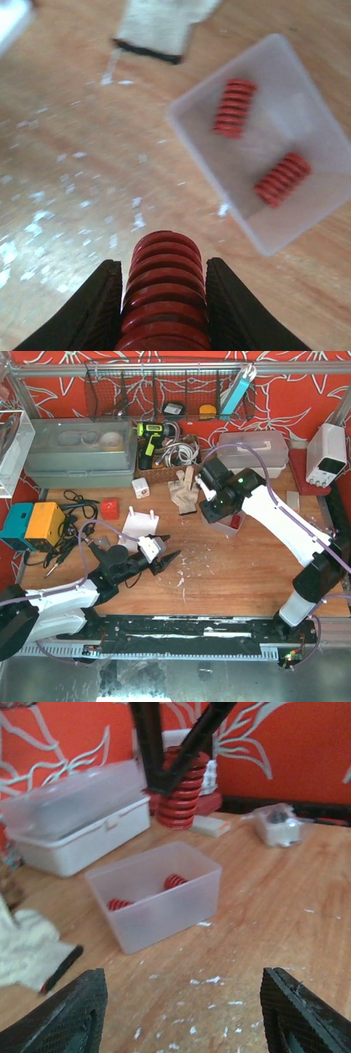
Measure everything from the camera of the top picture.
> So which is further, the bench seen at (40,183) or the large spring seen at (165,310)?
the bench
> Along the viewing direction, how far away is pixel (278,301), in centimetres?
31.4 centimetres
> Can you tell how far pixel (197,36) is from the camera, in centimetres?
28.3 centimetres
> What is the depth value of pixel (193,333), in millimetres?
77 millimetres
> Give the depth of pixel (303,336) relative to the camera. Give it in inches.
12.6 inches
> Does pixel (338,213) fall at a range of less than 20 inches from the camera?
yes
